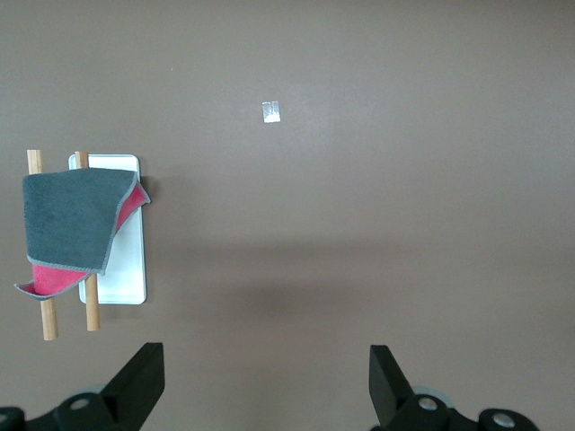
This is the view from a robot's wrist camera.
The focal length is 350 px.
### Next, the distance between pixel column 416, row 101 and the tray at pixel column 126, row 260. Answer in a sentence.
The vector from pixel column 416, row 101 to the tray at pixel column 126, row 260 has a length of 20.3 inches.

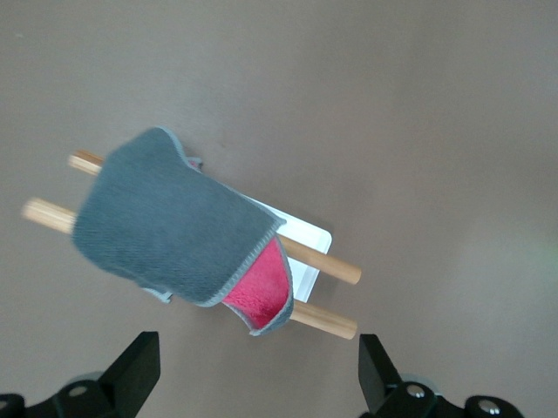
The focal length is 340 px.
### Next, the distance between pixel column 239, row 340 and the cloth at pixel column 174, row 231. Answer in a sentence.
The vector from pixel column 239, row 340 to the cloth at pixel column 174, row 231 has a length of 7.4 inches.

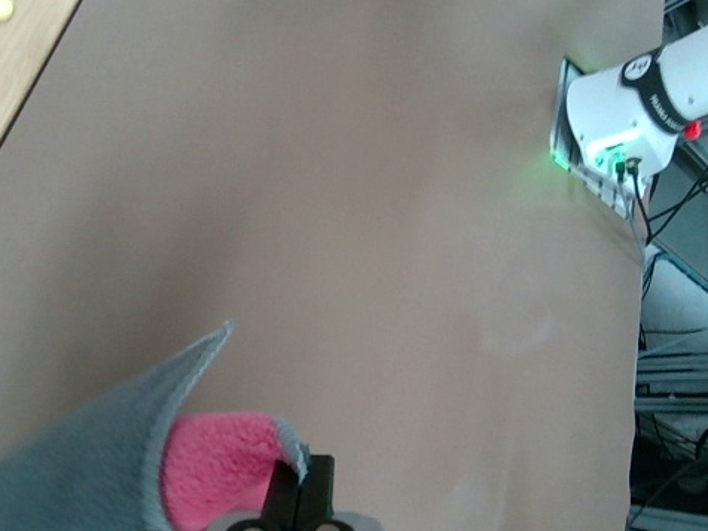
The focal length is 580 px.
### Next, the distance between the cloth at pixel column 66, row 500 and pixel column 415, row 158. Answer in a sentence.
The vector from the cloth at pixel column 66, row 500 to pixel column 415, row 158 has a length of 22.1 inches.

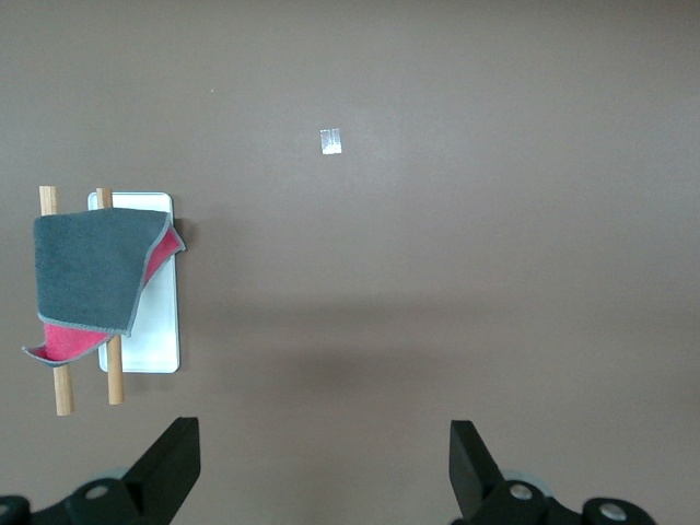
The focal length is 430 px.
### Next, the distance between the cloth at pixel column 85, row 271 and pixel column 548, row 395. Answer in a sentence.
The vector from the cloth at pixel column 85, row 271 to pixel column 548, row 395 has a length of 23.1 inches.

